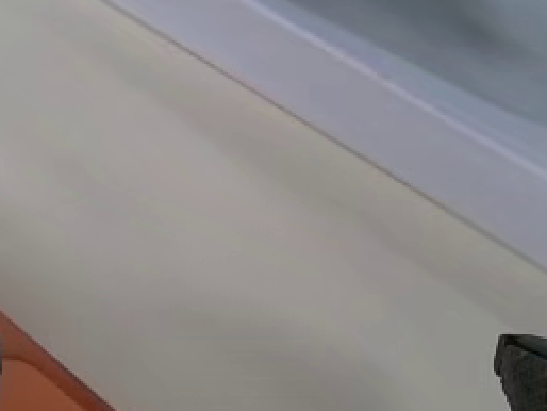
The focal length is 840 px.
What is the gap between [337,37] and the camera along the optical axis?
19.8 cm

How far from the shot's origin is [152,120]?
0.654ft

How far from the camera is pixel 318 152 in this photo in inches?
8.08

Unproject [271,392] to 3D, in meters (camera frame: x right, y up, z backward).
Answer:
(-0.001, -0.036, -0.157)

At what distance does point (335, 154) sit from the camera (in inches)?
8.11

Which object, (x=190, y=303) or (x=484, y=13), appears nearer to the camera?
(x=190, y=303)

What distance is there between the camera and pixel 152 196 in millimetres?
184

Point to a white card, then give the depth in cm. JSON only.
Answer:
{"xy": [492, 18], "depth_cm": 23.8}

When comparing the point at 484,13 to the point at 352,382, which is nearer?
the point at 352,382

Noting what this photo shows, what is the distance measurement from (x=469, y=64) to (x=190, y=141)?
7.6cm

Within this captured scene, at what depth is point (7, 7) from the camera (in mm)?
214

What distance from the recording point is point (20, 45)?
20.6 cm

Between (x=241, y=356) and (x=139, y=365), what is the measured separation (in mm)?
20

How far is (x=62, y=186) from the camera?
7.08 inches

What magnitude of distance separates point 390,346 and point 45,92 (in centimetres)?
9.9

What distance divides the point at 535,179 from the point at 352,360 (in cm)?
5.8

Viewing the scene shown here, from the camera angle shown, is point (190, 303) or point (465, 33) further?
point (465, 33)

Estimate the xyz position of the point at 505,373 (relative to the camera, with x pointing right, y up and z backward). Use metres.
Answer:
(0.029, -0.022, -0.109)
